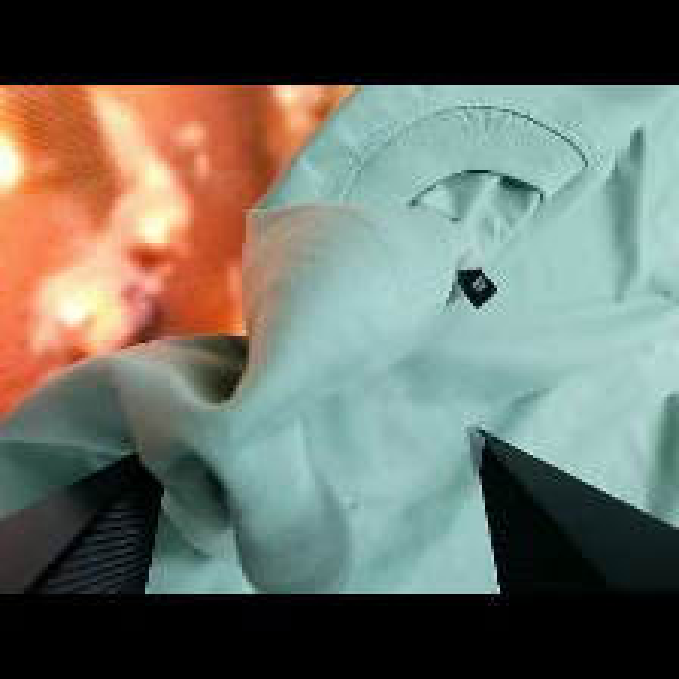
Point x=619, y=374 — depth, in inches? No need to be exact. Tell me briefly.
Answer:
Seen from the camera, point x=619, y=374 lies at a depth of 16 inches.
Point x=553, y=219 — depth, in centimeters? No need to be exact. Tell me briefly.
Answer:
The distance between the lens and point x=553, y=219 is 33 centimeters.
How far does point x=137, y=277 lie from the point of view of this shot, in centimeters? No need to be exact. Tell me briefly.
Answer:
The range from the camera to point x=137, y=277 is 24 centimeters.
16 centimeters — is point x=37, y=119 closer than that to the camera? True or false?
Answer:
false
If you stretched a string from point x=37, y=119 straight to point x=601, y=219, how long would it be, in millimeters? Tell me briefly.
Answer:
In the real scene, point x=37, y=119 and point x=601, y=219 are separated by 266 millimeters, point to point.
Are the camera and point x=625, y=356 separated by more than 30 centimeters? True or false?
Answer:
true
